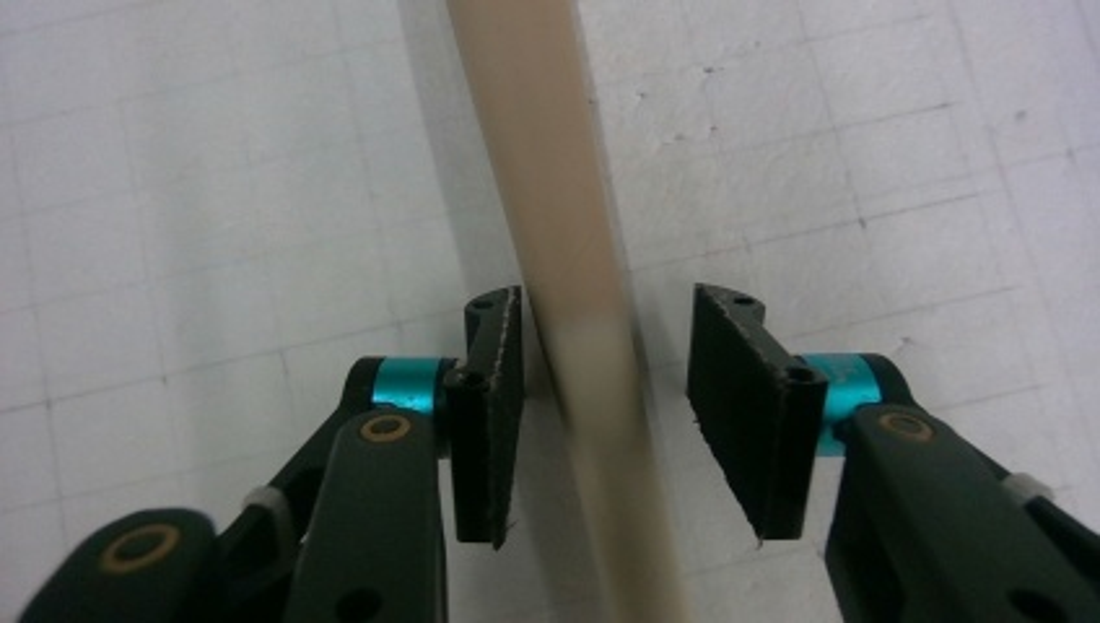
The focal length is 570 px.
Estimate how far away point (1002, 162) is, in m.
0.111
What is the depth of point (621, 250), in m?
0.110
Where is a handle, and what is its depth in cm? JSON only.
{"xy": [546, 195], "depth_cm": 8.9}
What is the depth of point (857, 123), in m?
0.112
